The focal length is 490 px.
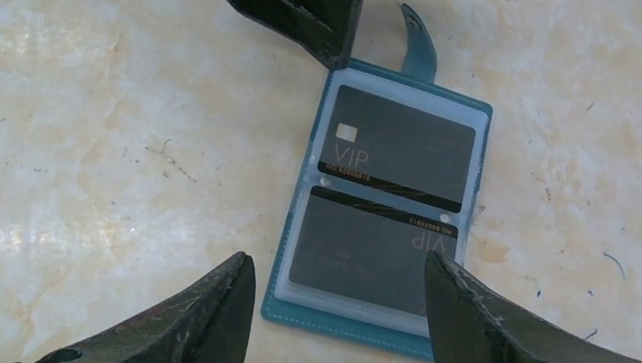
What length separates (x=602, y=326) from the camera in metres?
0.283

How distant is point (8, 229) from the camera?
24.8 cm

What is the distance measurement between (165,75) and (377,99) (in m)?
0.119

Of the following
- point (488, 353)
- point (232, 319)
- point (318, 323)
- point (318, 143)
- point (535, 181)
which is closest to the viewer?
point (488, 353)

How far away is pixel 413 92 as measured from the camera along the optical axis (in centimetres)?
28.8

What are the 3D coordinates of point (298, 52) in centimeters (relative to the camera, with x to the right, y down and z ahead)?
(-1.3, -7.6, 29.6)

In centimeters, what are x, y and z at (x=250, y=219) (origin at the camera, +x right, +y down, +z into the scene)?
(-3.7, 2.0, 26.7)

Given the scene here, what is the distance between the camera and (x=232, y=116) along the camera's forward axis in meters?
0.280

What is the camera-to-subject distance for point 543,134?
30.9 cm

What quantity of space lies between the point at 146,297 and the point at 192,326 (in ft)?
0.561

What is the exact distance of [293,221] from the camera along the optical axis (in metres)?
0.257

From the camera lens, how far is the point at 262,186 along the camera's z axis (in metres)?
0.273

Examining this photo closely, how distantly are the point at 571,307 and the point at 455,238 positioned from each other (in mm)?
89

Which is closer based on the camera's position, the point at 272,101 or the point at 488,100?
the point at 272,101

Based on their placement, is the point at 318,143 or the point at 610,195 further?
the point at 610,195

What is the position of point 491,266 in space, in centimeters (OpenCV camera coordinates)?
(10.0, 5.0, 28.2)

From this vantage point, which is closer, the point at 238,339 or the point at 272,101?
the point at 238,339

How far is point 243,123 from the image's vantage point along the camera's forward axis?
280 millimetres

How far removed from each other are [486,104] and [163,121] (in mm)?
191

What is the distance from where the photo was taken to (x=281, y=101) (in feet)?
0.941

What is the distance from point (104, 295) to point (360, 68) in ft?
0.600

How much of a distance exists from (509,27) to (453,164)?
11.4 centimetres

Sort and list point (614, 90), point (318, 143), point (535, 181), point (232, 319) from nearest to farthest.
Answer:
1. point (232, 319)
2. point (318, 143)
3. point (535, 181)
4. point (614, 90)
